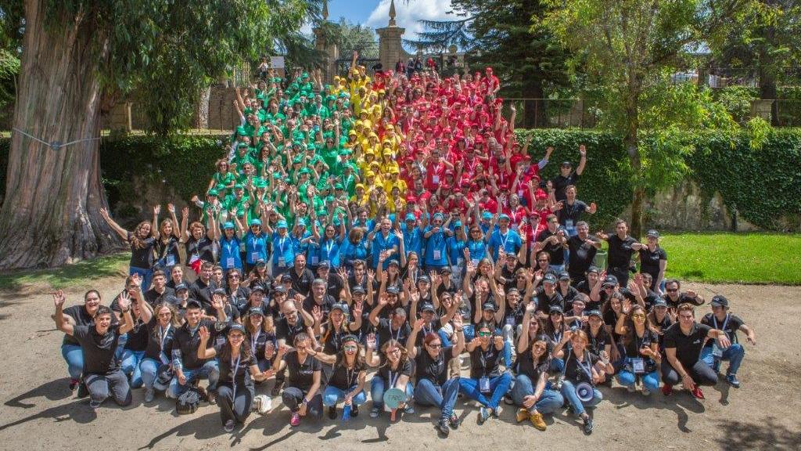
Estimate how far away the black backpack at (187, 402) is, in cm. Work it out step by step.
Opposite edges: (188, 386), (188, 414)
True size ≈ 32.3 cm
Size in the image = 414 − 386 = 28 px
Focal length ≈ 570 px
Distance from the camera = focal length × true size ÷ size in the image = 570 × 32.3 ÷ 28 = 657.5 cm
